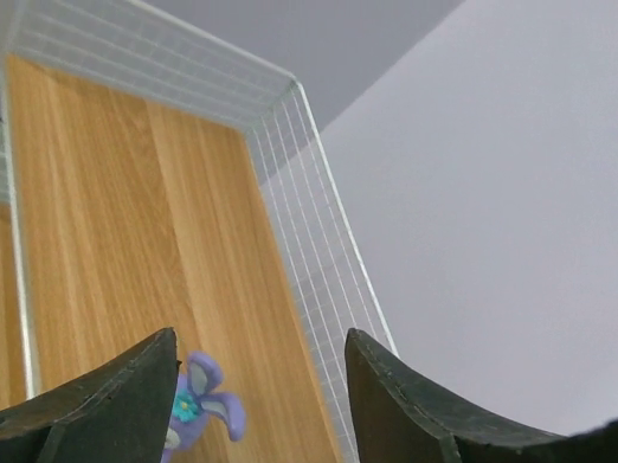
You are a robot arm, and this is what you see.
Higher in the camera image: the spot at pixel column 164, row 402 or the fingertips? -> the fingertips
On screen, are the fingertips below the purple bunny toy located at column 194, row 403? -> no
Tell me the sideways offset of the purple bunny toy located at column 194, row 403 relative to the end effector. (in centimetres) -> left by 2.9 centimetres
